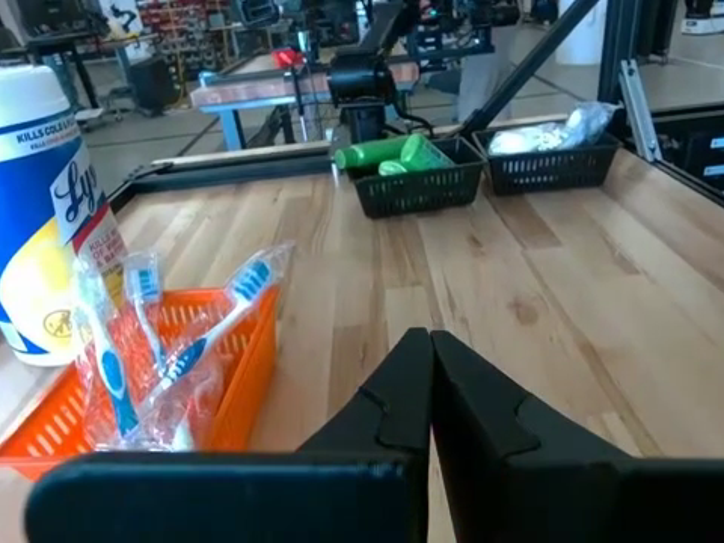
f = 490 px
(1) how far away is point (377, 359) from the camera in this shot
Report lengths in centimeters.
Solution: 36
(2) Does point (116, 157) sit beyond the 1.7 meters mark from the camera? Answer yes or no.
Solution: yes
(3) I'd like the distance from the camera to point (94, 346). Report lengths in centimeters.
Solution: 31
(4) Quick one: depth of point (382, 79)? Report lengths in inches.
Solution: 26
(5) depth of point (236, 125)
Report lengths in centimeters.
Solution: 174
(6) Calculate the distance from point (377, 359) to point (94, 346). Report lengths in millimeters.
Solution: 186
